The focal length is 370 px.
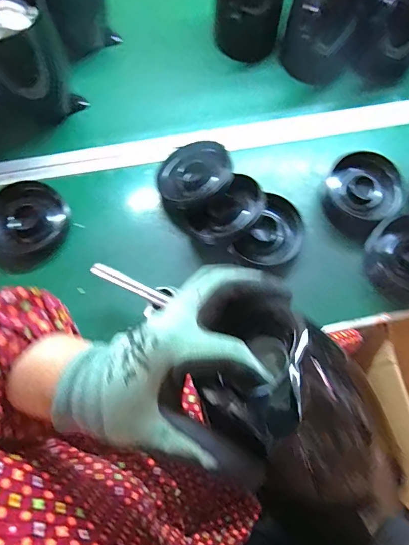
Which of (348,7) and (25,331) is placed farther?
(348,7)

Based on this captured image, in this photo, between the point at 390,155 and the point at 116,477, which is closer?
the point at 116,477

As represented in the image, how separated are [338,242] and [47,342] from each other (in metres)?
0.480

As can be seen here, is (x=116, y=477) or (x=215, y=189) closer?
(x=116, y=477)

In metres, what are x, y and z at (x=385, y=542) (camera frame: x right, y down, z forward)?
(0.125, 0.186, 0.250)

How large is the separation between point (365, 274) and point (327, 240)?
3.19 inches

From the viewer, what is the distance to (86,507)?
0.880ft

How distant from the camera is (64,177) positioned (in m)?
0.634

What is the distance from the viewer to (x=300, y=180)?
0.633 meters

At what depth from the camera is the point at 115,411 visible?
227 millimetres

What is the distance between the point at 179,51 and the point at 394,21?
0.378 m

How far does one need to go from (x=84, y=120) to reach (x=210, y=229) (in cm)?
30.6

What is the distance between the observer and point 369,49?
0.642 m

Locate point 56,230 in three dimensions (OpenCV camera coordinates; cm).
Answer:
(-23.2, -6.7, 60.1)

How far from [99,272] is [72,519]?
322 mm

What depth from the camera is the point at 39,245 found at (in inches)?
23.36

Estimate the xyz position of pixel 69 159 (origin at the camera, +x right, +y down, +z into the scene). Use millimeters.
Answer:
(-223, -188, 637)

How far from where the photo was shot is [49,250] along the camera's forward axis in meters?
0.593

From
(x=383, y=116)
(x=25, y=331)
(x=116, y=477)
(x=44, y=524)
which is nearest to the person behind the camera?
(x=44, y=524)

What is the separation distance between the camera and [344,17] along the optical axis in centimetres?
60.4

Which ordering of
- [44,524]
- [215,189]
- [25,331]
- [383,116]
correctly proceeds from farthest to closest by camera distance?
[383,116] > [215,189] > [25,331] > [44,524]

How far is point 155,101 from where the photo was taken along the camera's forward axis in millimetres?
674

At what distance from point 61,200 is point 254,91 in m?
0.399
